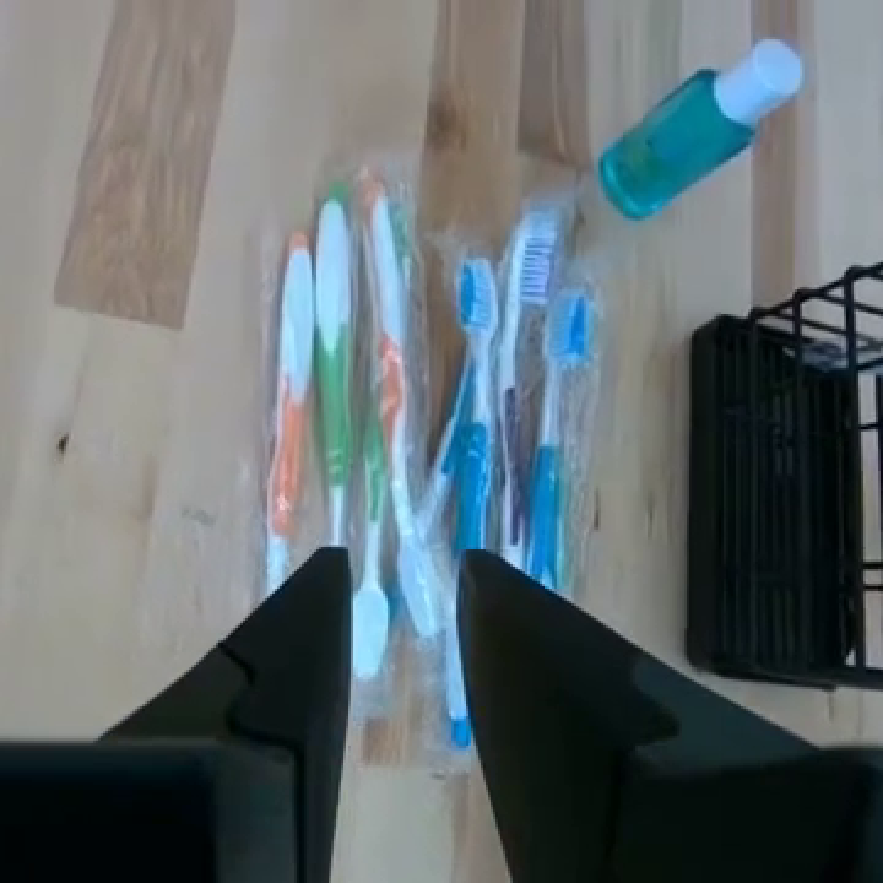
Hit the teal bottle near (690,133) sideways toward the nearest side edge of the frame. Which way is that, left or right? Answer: right
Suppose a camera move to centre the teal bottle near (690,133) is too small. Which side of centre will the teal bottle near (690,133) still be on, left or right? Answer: right
